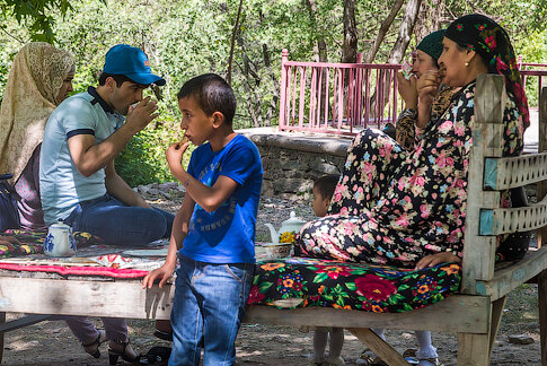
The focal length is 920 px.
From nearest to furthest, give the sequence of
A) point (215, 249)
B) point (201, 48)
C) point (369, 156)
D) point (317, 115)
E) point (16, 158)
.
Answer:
point (215, 249), point (369, 156), point (16, 158), point (317, 115), point (201, 48)

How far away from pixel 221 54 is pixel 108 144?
15.9m

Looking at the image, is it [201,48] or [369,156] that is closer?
[369,156]

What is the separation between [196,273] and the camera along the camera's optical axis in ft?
11.0

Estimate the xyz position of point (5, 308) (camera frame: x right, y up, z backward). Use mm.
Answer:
(-1114, -523, -3724)

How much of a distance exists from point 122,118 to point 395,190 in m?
1.58

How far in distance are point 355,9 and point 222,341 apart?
17248 millimetres

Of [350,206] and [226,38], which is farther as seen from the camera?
[226,38]

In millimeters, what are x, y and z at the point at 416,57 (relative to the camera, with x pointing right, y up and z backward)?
(610, 539, -4040)

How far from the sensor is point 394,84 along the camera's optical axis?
42.5 feet

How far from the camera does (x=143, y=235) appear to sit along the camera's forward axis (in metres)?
4.44

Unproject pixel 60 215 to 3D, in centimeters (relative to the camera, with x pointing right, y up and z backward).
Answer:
(-106, -16, -451)

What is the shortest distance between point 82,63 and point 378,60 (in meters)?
7.67

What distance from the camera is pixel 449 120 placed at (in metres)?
3.70

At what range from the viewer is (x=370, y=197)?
4.01 metres

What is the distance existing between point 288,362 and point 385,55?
766 inches

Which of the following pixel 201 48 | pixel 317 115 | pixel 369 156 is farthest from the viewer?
pixel 201 48

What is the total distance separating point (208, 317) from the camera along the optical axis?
10.9 ft

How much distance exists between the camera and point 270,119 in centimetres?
2304

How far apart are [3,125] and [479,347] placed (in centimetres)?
305

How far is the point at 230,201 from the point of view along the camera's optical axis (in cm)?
331

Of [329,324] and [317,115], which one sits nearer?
[329,324]

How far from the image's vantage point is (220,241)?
131 inches
